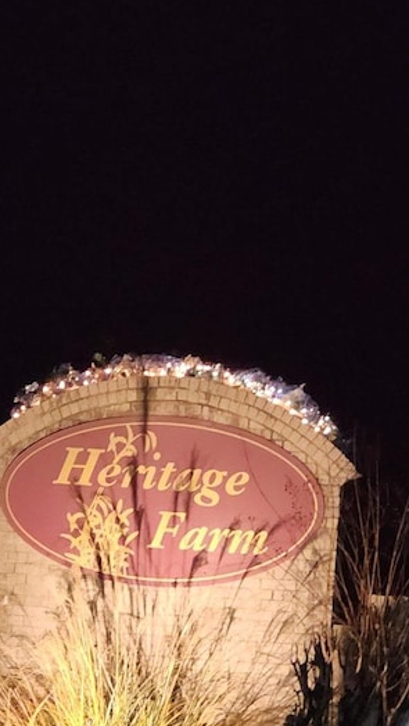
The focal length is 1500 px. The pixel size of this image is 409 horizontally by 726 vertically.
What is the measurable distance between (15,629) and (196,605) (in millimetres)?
2036

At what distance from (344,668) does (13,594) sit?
14.2 feet

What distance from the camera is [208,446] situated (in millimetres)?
16062

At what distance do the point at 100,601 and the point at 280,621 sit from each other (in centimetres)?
197

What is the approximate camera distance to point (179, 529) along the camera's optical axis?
52.8ft

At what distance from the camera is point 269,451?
1582 centimetres

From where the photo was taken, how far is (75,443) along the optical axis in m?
16.5

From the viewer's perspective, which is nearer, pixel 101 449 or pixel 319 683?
pixel 319 683

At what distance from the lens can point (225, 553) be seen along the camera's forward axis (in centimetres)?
1585

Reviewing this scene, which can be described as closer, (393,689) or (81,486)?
(393,689)

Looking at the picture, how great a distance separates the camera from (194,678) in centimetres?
1511

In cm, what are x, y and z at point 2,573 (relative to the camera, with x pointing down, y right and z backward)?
(232, -223, -1637)

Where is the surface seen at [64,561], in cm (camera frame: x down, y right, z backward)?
(216, -152, -1621)

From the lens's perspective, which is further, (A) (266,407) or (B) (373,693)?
(A) (266,407)

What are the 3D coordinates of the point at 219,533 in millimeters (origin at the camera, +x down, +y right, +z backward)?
(1821, 162, -15924)

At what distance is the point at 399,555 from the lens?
48.0 ft

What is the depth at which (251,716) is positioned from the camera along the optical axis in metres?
15.1

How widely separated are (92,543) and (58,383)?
5.90 feet

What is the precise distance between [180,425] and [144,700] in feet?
10.7

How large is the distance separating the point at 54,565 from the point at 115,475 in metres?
1.19

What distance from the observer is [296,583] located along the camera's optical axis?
608 inches
